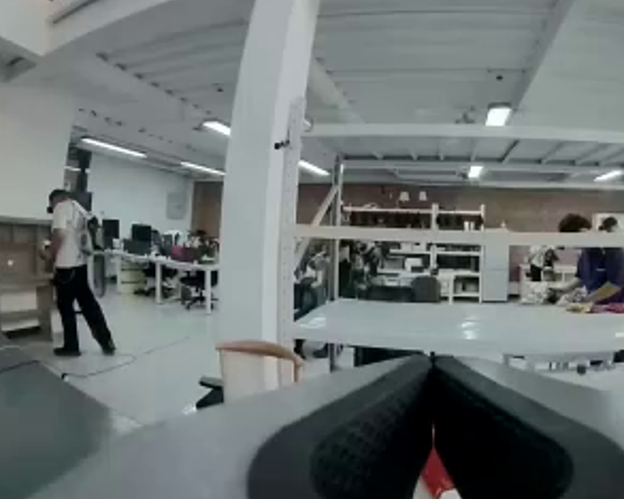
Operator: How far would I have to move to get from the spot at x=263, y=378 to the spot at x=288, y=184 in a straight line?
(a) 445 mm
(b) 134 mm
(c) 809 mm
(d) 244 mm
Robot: (c)
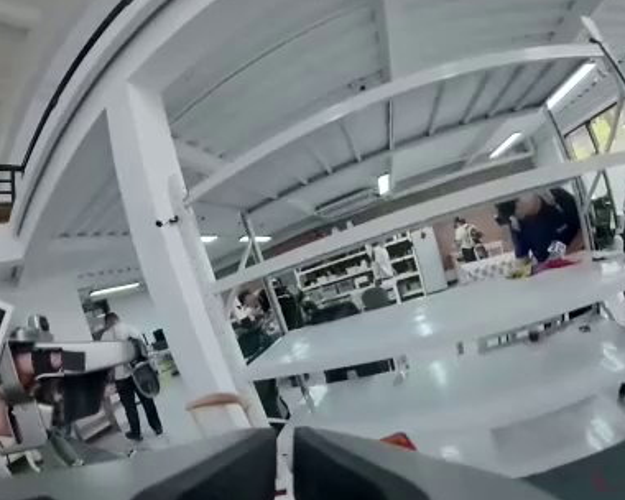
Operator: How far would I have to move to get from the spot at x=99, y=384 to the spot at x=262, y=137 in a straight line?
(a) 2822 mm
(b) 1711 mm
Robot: (a)
